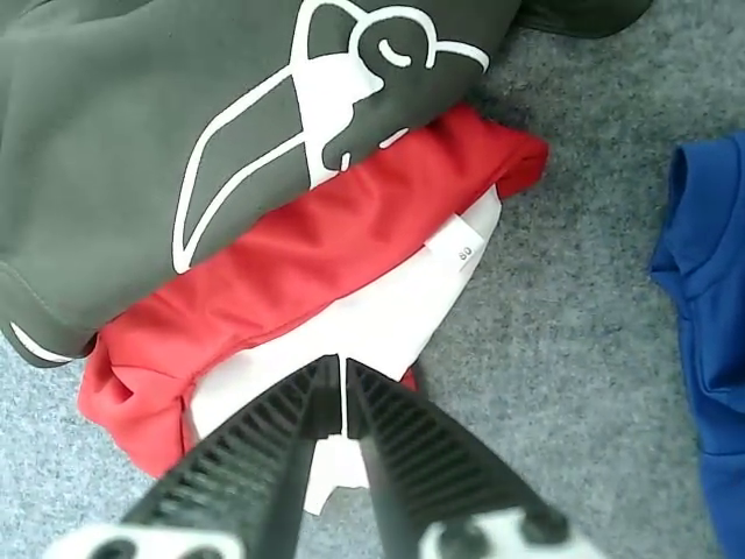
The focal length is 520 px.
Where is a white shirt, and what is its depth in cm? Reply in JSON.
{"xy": [373, 316], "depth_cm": 19.2}
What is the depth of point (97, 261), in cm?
17.7
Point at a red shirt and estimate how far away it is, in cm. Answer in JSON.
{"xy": [327, 245], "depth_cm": 18.1}
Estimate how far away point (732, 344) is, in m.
0.205
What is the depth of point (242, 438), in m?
0.098
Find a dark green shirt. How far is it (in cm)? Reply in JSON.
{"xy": [141, 140], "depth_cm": 16.8}
